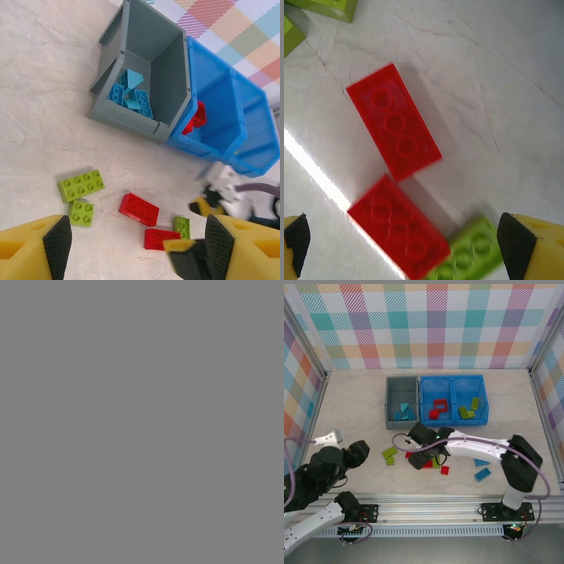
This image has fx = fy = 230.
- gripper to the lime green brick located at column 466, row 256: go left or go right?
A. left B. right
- B. right
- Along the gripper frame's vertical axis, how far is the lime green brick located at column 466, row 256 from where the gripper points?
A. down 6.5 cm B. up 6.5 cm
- A. down 6.5 cm
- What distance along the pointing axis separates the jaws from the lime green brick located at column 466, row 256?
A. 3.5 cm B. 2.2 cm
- A. 3.5 cm
